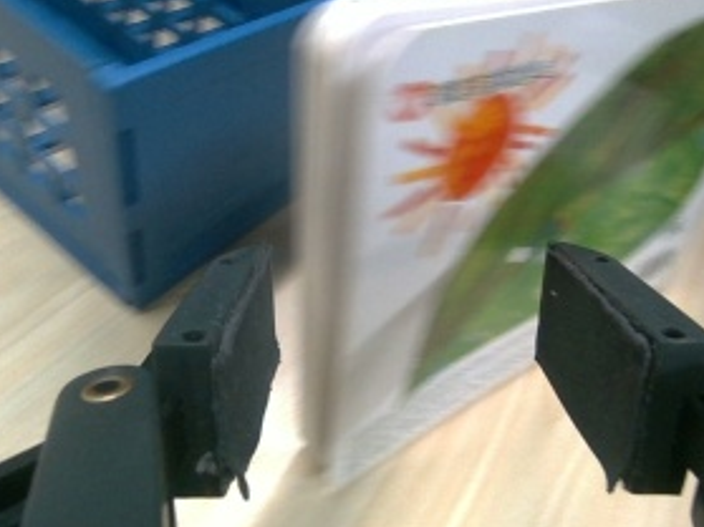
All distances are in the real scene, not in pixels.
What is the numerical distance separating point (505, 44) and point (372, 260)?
50 millimetres

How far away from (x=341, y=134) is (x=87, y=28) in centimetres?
22.7

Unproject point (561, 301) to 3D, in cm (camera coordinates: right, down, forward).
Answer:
(3.4, 0.6, 8.8)

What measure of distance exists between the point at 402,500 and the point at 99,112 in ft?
0.443

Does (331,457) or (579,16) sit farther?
(331,457)

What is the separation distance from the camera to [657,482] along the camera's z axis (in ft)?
0.233

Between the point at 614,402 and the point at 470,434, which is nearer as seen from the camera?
the point at 614,402

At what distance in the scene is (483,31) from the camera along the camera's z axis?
0.101 metres

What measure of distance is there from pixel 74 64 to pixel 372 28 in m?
0.071

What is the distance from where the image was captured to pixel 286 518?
155 mm

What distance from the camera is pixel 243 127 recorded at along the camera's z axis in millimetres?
168

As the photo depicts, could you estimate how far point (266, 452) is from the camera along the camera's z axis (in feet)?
0.544

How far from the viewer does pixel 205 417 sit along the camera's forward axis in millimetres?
64

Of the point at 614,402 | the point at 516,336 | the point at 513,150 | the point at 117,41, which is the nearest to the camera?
the point at 614,402

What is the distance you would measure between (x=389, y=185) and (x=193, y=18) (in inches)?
8.71

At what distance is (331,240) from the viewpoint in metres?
0.111

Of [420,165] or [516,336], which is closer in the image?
[420,165]

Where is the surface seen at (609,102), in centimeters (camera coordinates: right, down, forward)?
(6.1, -3.8, 12.9)

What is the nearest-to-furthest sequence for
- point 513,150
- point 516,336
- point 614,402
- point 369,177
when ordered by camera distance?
point 614,402, point 369,177, point 513,150, point 516,336

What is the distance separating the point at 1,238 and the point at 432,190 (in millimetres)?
158

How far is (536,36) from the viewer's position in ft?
0.360

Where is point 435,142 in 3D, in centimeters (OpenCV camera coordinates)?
(1.7, -2.4, 10.9)

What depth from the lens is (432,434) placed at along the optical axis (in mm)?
180
